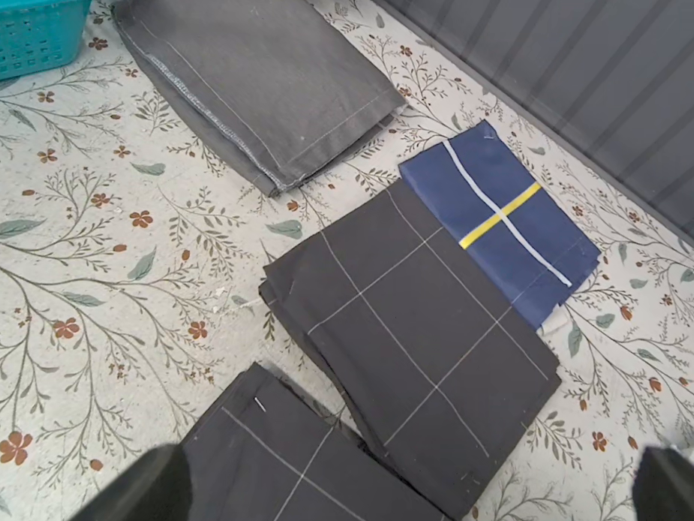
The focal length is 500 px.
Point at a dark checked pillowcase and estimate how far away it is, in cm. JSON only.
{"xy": [437, 365], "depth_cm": 43.1}
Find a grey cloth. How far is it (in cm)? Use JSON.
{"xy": [268, 84], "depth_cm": 50.8}
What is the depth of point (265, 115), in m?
0.496
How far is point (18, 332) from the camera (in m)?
0.350
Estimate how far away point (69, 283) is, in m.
0.378
